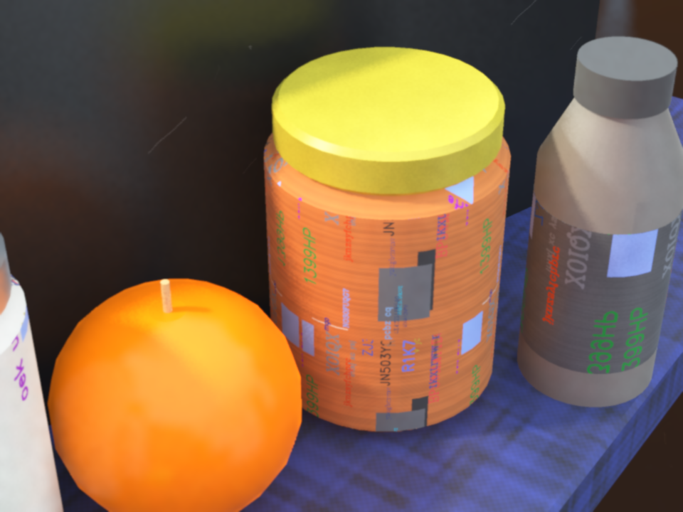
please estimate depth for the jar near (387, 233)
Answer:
37.8 cm
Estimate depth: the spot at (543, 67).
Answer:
50.7 cm
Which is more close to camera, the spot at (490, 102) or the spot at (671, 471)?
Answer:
the spot at (490, 102)
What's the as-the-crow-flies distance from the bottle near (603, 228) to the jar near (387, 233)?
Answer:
7.2 cm
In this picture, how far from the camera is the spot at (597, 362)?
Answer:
43.0 cm
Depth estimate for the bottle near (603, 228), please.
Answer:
39.9 cm
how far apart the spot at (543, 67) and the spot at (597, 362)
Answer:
13.5 cm
